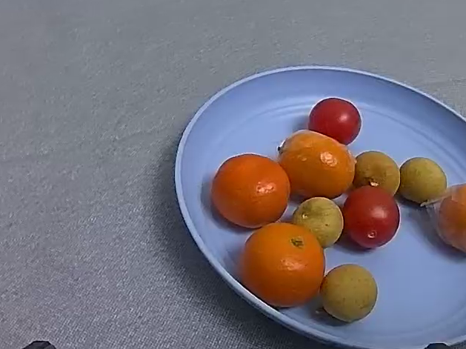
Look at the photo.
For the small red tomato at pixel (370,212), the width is 3 centimeters.
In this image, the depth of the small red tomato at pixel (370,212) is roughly 27 centimeters.
